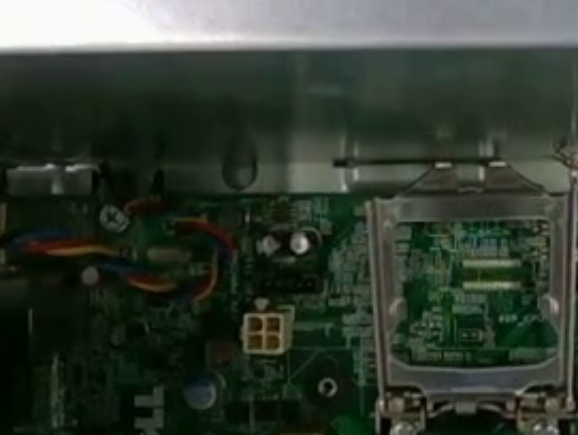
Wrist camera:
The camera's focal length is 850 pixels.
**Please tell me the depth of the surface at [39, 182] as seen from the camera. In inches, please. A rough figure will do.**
Maybe 9 inches.

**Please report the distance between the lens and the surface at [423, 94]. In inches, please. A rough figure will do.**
4 inches from the camera.

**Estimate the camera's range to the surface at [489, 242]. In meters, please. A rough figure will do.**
The depth is 0.21 meters.

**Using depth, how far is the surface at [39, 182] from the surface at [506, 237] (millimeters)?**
Roughly 126 millimeters.

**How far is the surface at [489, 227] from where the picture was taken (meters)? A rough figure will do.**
Looks like 0.21 meters.

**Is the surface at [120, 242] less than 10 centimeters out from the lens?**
no

